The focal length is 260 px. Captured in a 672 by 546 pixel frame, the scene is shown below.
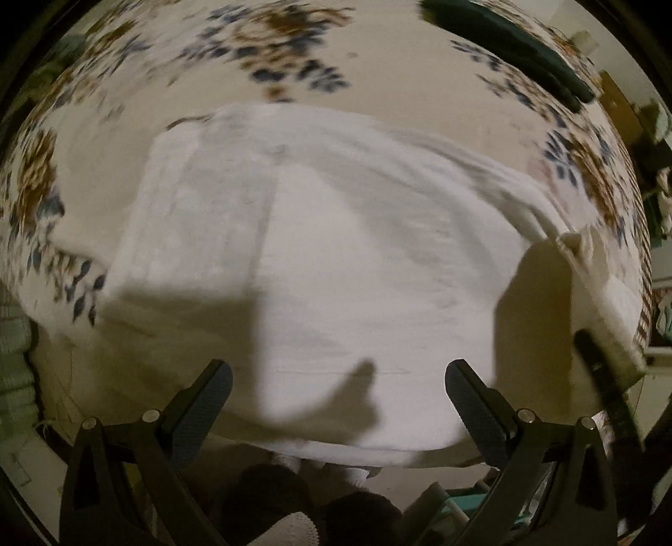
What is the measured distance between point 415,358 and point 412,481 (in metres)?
0.70

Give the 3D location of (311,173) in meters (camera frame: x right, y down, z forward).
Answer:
(-0.016, -0.064, 0.141)

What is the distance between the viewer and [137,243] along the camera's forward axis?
12.6 centimetres

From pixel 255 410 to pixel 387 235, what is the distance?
12.4 centimetres

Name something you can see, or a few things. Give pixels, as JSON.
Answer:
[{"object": "dark green garment", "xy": [517, 46]}, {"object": "floral bed cover", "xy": [378, 84]}]

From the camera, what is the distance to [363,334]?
135 mm

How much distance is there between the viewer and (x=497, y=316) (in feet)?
0.49

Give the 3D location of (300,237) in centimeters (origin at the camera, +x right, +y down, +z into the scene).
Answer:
(-2.0, -2.4, 13.5)

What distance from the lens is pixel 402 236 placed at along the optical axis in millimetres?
139

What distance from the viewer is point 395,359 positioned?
13.6 cm

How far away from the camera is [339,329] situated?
13.4cm

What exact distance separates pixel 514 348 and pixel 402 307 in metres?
0.10

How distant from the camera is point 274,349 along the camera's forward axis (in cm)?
13.0

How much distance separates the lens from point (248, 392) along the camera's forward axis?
12.7 centimetres

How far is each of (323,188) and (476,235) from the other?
0.326ft
